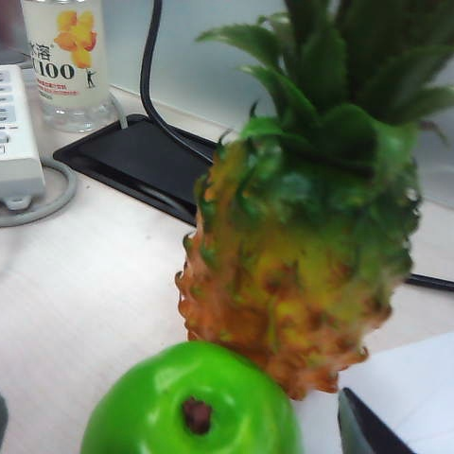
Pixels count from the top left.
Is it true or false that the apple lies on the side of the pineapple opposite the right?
true
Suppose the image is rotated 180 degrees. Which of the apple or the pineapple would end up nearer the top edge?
the apple
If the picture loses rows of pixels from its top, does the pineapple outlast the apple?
no
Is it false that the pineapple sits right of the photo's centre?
no
